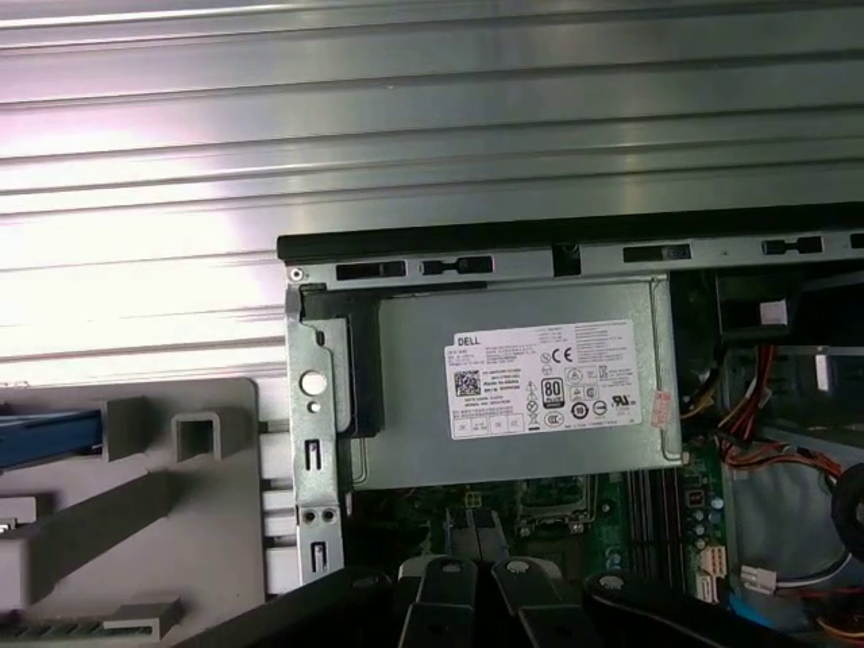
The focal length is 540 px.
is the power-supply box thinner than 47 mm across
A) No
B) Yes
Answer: A) No
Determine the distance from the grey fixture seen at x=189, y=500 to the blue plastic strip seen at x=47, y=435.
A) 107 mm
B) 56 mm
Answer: A) 107 mm
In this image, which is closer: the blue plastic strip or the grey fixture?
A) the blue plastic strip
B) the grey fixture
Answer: A) the blue plastic strip
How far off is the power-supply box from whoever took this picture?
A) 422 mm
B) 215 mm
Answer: B) 215 mm
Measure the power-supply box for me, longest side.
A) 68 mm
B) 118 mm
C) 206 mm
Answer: B) 118 mm
